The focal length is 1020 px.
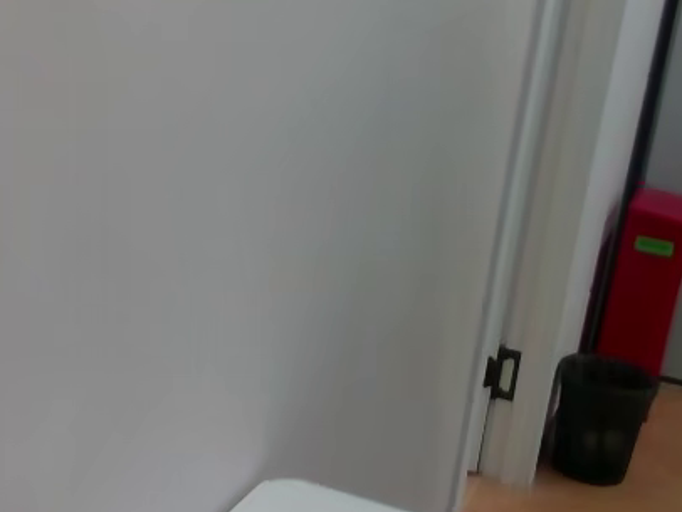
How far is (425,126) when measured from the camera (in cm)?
92.8

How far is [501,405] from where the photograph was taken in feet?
7.23

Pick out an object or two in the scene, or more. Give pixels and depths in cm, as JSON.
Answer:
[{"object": "black bin", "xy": [605, 417], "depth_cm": 226.9}, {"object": "red bin", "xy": [649, 282], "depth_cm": 267.6}]

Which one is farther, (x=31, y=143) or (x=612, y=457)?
(x=612, y=457)

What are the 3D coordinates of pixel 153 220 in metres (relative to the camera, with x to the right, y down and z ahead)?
(-0.096, -0.018, 0.530)

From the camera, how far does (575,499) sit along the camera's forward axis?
2269 millimetres

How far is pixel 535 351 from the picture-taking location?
2148 mm

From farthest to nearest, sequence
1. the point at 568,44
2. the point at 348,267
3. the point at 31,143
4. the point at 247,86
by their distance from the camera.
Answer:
the point at 568,44, the point at 348,267, the point at 247,86, the point at 31,143

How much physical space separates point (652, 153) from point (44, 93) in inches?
99.46

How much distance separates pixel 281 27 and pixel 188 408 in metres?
0.23

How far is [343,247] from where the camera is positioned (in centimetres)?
80.0

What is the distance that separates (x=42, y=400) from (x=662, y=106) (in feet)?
8.20

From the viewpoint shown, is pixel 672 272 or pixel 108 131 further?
pixel 672 272

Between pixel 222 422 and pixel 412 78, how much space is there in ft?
1.18

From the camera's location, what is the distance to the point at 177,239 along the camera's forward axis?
0.56m

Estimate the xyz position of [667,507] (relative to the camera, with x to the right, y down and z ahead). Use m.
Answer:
(0.733, 0.566, 2.286)

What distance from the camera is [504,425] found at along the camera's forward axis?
221.5 cm

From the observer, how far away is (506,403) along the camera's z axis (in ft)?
7.19
